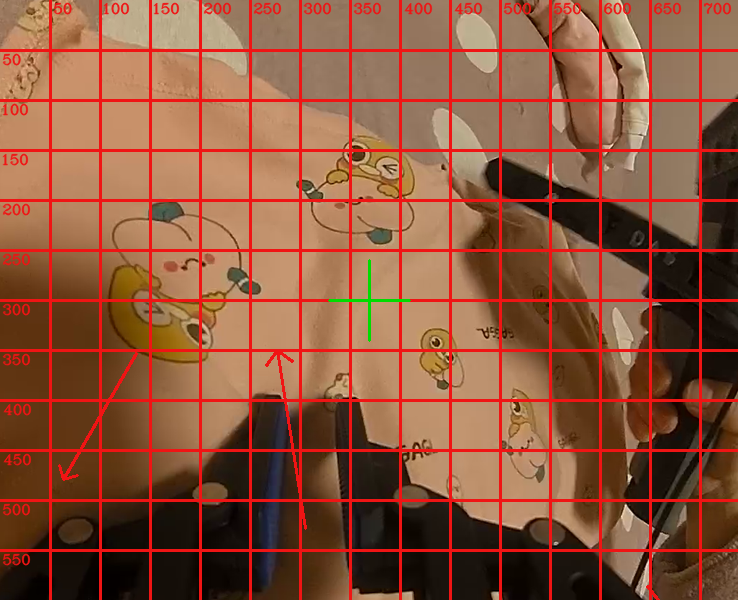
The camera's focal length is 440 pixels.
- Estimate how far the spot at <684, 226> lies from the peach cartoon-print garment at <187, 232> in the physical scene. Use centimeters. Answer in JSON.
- {"value_cm": 121.8}
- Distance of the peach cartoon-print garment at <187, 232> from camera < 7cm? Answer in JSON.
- {"value": false}
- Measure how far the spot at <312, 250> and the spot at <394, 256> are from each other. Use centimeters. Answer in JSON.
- {"value_cm": 4.0}
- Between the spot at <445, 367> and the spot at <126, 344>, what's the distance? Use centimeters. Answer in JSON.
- {"value_cm": 12.2}
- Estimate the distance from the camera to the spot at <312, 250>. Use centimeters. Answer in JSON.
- {"value_cm": 14.4}
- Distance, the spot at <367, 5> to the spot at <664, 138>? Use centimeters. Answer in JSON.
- {"value_cm": 111.8}
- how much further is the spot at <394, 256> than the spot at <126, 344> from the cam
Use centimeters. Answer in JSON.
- {"value_cm": 8.1}
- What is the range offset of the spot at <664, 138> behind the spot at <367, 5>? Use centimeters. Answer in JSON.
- {"value_cm": 70.3}
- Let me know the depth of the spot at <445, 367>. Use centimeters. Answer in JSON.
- {"value_cm": 17.5}
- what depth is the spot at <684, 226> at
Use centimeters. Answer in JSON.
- {"value_cm": 93.1}
